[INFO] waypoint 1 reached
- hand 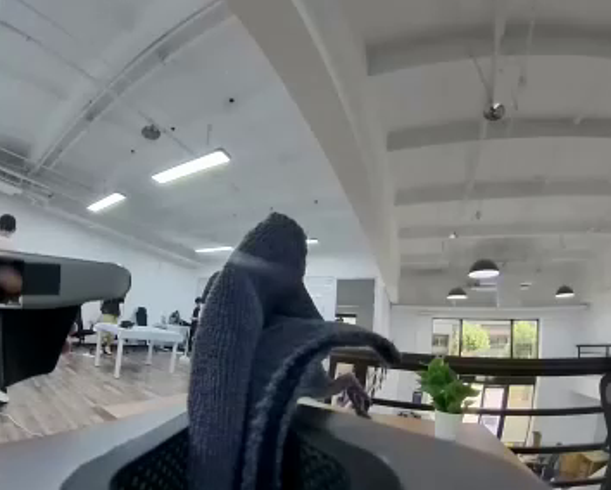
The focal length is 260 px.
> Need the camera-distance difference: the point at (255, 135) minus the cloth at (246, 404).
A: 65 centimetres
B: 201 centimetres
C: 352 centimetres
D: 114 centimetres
C
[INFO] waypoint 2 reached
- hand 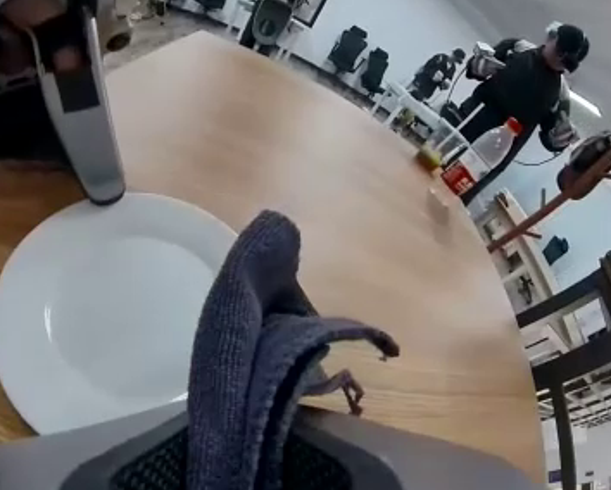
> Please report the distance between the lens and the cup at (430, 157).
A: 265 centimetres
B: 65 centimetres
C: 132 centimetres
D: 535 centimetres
B
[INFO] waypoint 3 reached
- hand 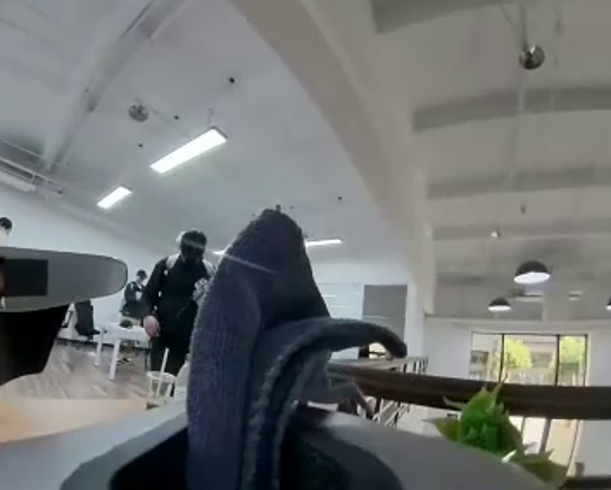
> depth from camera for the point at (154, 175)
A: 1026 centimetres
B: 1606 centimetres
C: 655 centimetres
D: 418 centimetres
D
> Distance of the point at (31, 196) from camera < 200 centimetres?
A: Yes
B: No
B
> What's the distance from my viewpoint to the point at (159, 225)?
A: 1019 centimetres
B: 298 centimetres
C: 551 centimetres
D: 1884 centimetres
C
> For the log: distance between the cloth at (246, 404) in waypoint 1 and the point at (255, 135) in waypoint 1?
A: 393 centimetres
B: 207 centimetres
A
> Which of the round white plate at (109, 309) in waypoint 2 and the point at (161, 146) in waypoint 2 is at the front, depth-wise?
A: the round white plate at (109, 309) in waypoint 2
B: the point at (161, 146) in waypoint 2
A
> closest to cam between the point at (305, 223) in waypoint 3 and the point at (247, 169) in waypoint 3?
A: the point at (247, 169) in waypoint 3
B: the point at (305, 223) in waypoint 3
A
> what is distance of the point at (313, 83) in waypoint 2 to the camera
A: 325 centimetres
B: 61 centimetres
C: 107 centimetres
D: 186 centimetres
B
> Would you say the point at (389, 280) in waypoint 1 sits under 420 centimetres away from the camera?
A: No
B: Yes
A
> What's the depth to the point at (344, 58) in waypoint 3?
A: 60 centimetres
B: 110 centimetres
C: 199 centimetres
B
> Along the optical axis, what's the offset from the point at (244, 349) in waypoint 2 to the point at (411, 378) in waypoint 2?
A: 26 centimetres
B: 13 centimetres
B
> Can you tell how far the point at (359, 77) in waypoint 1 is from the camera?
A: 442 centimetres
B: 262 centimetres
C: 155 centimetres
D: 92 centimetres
B
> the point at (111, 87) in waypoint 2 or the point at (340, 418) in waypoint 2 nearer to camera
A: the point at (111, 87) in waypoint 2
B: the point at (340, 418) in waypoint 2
B
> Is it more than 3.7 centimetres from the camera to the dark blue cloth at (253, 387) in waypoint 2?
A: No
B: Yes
B
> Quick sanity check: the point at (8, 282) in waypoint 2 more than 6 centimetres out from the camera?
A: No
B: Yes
B
